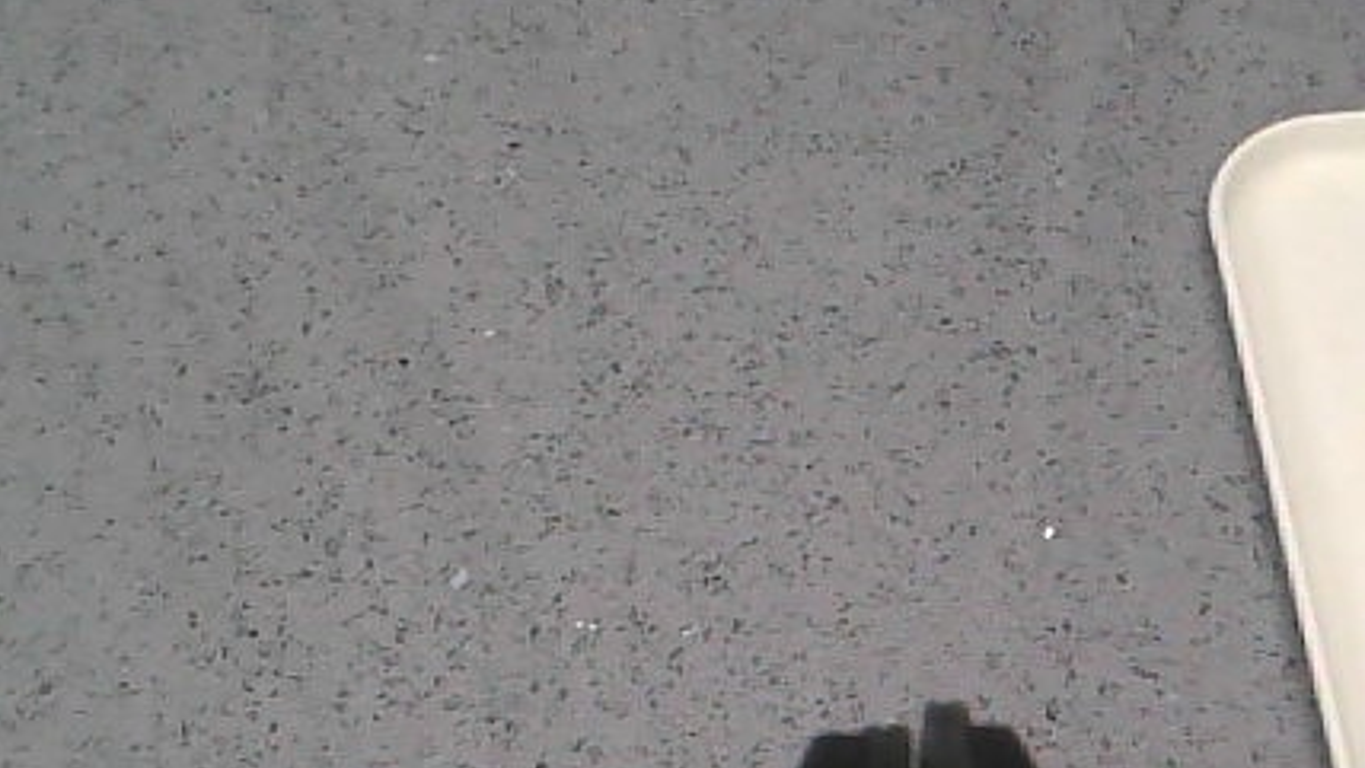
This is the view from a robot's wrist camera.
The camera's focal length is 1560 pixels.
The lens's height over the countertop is 33.6cm.
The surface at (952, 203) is 0.0cm above the countertop.
